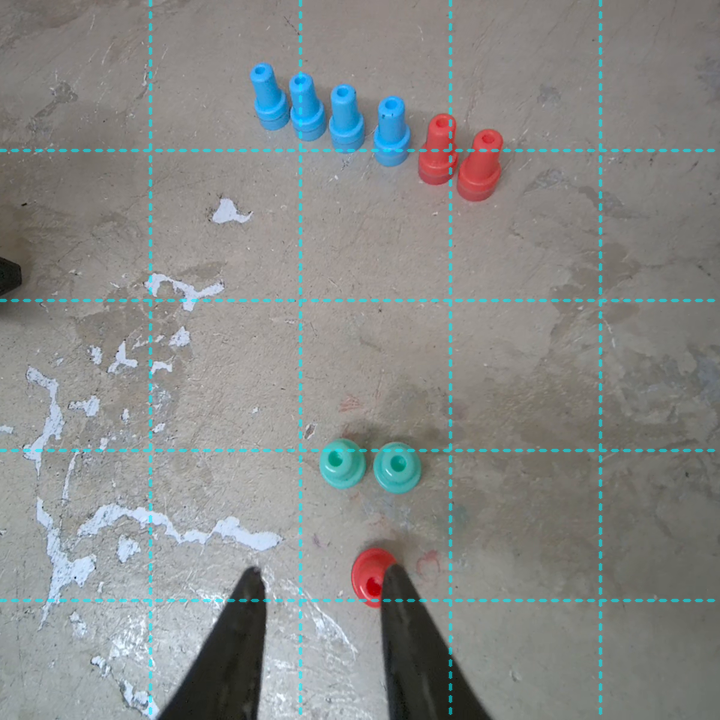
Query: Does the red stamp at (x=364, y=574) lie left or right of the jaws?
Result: Right.
